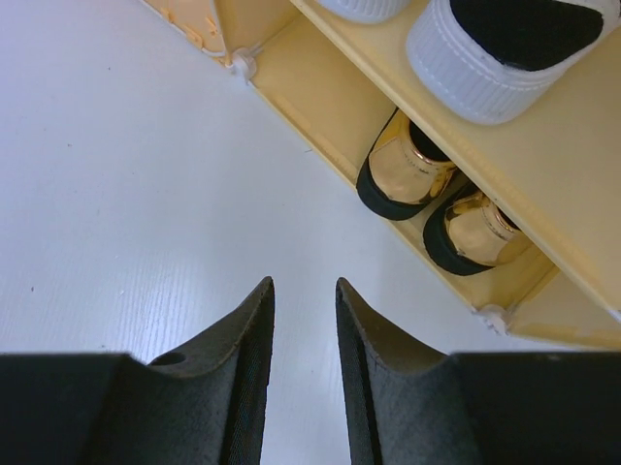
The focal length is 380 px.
Determine the distance from the surface at <38, 274> to the surface at <115, 274>. Reply in plain English. Close to 7.0 centimetres.
Determine the distance from the surface at <222, 213> to the surface at <608, 116>. Reply in plain English. Close to 29.0 centimetres.
Determine the distance from the surface at <324, 308> to the surface at <562, 161>. Reply in plain English. Close to 21.4 centimetres.
The surface at <253, 206> and the surface at <608, 116>: which one is nearer to the camera? Reply in plain English. It looks like the surface at <608, 116> is nearer.
Tell me how far into the scene the surface at <324, 308> sits, measured from the camera. Reply in plain English. Approximately 34.3 centimetres.
When you look at this photo, can you tell me which of the two, the surface at <222, 213> or the surface at <562, 161>, is positioned farther away from the camera that took it? Reply in plain English. My answer is the surface at <222, 213>.
Can you tell how far the surface at <38, 274> is from the camera? Reply in plain English. Roughly 33.9 centimetres.
